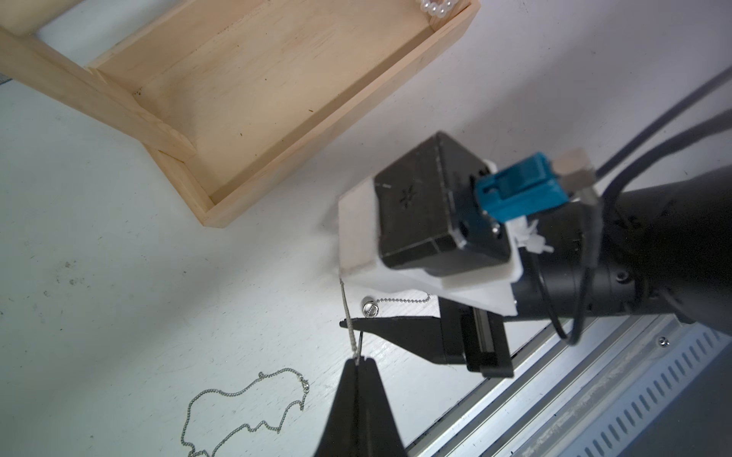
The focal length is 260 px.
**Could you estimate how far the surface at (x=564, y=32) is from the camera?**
28.1 cm

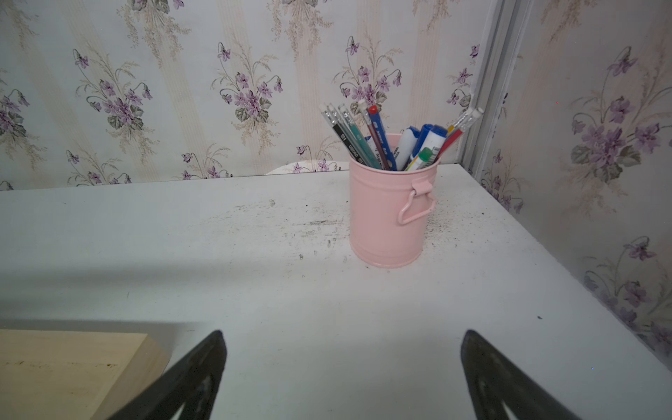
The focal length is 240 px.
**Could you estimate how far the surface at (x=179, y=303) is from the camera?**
24.4 cm

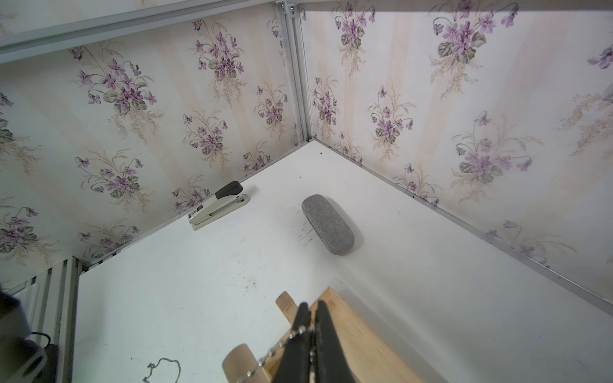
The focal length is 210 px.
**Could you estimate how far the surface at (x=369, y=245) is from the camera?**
45.4 cm

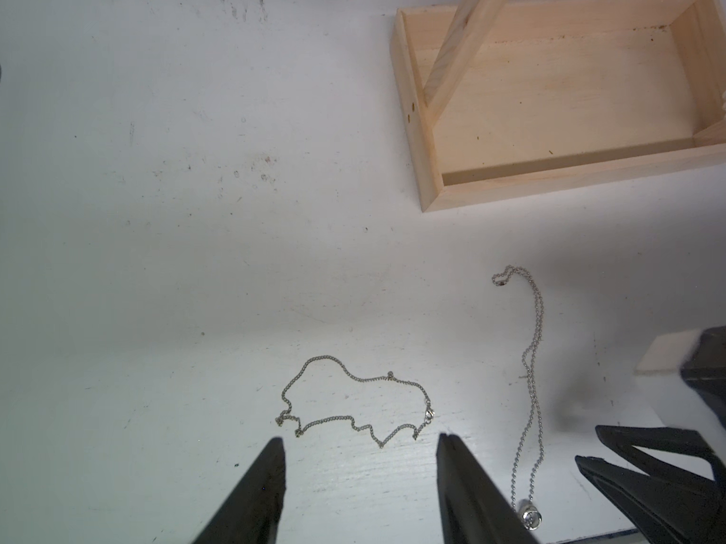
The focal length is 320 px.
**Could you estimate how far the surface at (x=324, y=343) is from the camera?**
24.9 cm

